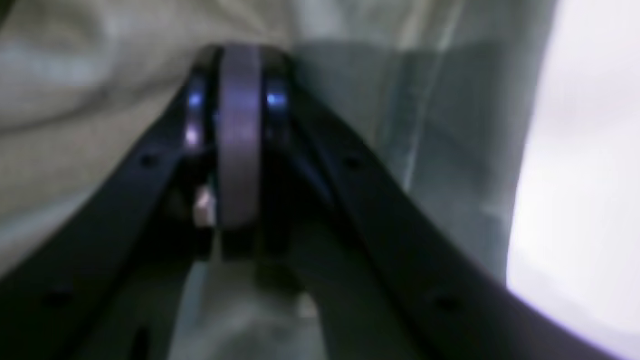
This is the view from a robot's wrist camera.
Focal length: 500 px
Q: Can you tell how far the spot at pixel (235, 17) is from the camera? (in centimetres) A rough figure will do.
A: I'd say 11cm.
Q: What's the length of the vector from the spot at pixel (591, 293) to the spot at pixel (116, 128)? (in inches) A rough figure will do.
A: Best guess: 5in.
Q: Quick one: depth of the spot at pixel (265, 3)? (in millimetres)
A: Close to 106mm.
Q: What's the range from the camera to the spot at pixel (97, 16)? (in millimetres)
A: Depth: 103mm.
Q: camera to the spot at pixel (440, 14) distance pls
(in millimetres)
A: Approximately 109mm.
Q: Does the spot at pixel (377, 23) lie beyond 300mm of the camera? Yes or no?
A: No.
